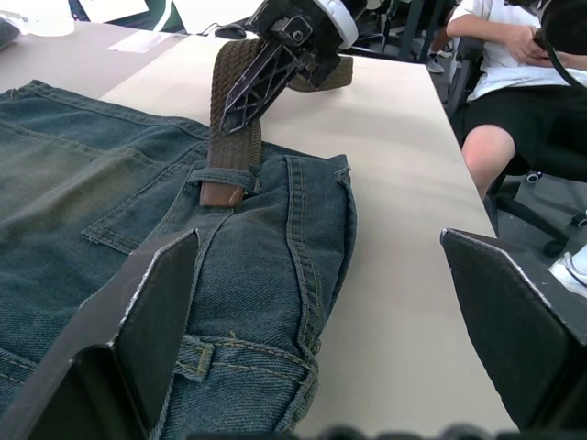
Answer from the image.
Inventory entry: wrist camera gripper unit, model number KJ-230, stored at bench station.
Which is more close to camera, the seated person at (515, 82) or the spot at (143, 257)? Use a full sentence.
The nearer to the camera, of the seated person at (515, 82) and the spot at (143, 257), is the spot at (143, 257).

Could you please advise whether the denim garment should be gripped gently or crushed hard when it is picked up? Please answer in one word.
Gently

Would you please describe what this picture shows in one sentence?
A robotic gripper holds a brown woven belt threaded through a loop of a pair of blue jeans, while dark gripper fingers frame the foreground and a person sits in the background.

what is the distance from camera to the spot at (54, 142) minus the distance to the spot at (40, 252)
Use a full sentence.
The additional distance from the camera to the spot at (54, 142), beyond the spot at (40, 252), is 9.4 centimetres.

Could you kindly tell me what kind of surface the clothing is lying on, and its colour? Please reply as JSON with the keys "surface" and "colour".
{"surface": "table", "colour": "off-white"}

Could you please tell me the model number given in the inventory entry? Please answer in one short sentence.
The model number is KJ-230.

